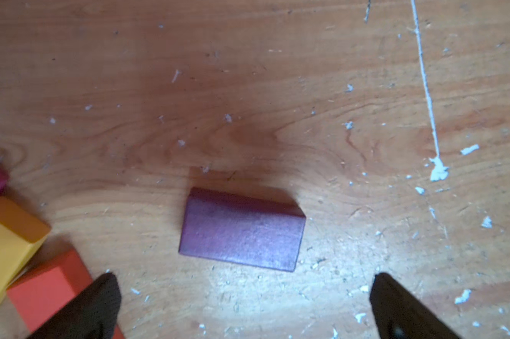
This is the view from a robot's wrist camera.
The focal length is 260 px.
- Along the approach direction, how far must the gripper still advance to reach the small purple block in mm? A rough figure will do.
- ~32 mm
